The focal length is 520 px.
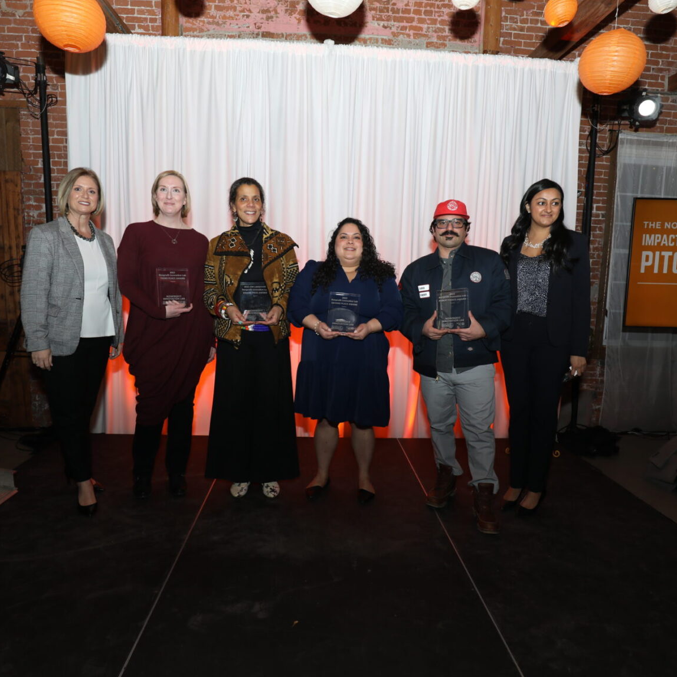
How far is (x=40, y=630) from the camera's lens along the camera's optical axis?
1851 mm

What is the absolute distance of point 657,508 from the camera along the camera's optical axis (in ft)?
9.78

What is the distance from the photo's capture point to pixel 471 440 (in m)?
2.62

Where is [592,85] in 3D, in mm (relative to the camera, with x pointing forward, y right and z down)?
(3148, 1551, -1544)

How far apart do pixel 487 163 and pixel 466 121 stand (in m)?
0.35

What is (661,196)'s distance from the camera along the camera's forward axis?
4257mm

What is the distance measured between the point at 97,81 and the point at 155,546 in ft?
10.3

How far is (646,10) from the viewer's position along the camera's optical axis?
14.0 feet

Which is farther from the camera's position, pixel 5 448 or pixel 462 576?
pixel 5 448

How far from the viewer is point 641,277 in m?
4.28

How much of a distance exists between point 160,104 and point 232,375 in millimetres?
2233

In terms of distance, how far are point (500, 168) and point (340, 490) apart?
2662 mm

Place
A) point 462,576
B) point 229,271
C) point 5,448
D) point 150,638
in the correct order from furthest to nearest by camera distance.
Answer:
point 5,448 → point 229,271 → point 462,576 → point 150,638

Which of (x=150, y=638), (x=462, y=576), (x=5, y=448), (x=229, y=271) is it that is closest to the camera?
(x=150, y=638)

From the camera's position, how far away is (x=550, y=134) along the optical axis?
393 cm

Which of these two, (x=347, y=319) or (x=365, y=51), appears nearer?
(x=347, y=319)

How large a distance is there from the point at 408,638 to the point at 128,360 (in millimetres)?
1914

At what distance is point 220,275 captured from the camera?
2.69 m

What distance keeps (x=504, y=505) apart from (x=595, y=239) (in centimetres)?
264

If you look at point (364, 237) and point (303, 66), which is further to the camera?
point (303, 66)

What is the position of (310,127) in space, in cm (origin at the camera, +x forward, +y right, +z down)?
(381, -20, -156)

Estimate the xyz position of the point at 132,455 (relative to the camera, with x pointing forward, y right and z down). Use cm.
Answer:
(351, -139, 80)

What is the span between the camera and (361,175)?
387 centimetres
